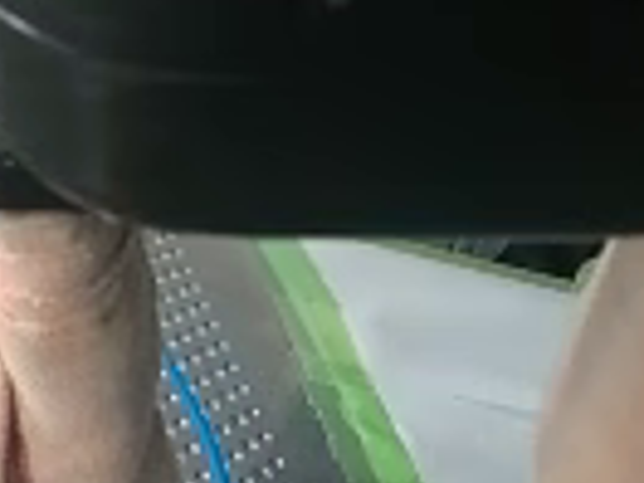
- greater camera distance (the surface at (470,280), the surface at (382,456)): the surface at (470,280)
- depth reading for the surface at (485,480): 70 centimeters
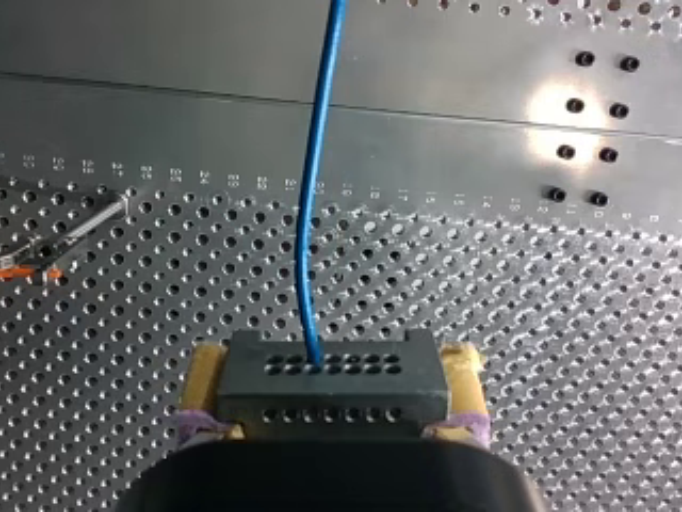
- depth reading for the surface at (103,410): 49 centimeters
